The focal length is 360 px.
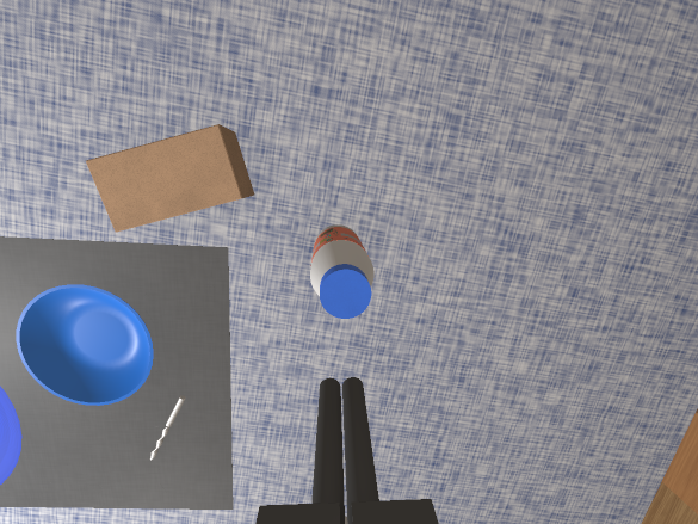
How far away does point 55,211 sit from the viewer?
12.57 inches

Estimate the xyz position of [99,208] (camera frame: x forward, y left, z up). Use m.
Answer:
(0.321, 0.224, 0.048)

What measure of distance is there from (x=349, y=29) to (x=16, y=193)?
32.2cm

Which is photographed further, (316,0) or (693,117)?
(693,117)

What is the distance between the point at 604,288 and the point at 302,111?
13.34 inches

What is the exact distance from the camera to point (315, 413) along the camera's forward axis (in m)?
0.383

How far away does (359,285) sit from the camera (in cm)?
20.8

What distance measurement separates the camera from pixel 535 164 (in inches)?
13.30

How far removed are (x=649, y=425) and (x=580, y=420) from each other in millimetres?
81

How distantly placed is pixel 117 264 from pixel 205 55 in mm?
201

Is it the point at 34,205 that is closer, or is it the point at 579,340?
the point at 34,205

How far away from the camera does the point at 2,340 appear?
0.343m

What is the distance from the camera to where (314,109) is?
315 mm

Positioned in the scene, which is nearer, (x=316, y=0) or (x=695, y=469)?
(x=316, y=0)

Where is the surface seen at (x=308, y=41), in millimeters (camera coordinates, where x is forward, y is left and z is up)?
(302, 34, 182)

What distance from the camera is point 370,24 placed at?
0.993 ft

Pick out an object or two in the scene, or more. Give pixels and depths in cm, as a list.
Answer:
- bottle (343, 279): 20.7 cm
- box (171, 177): 27.0 cm
- bowl (85, 345): 34.5 cm

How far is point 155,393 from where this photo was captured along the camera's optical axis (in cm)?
36.6
